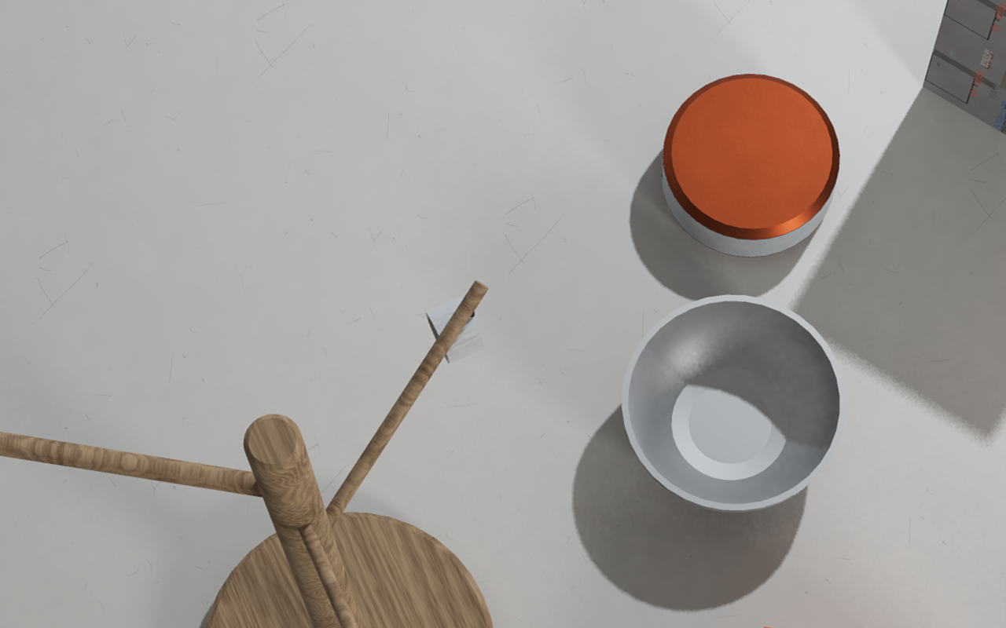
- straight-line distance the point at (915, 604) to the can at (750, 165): 22 cm
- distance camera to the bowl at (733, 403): 149 cm
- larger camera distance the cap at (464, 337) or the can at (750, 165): The can
